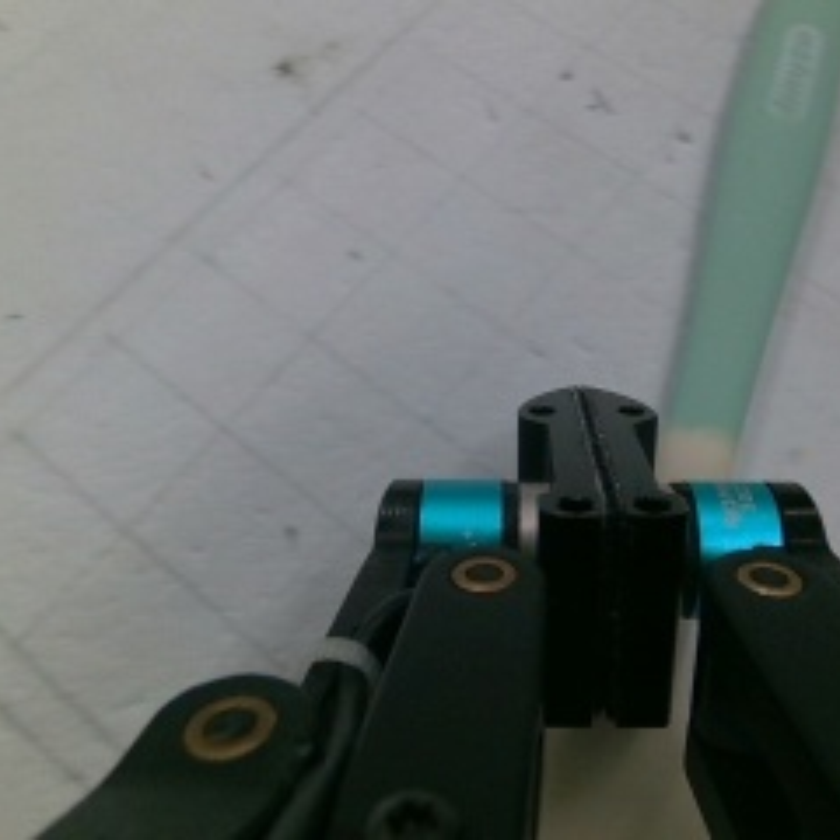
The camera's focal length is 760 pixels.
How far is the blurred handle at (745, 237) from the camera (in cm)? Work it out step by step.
Real size ≈ 1.7 cm
Opposite edges: (697, 226), (796, 249)
Size in pixels = √((796 - 697)² + (249 - 226)²) = 102 px
Depth = focal length × real size / size in pixels = 760 × 1.7 / 102 = 12.7 cm
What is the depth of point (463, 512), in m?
0.08
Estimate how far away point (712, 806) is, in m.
0.07
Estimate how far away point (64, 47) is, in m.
0.14
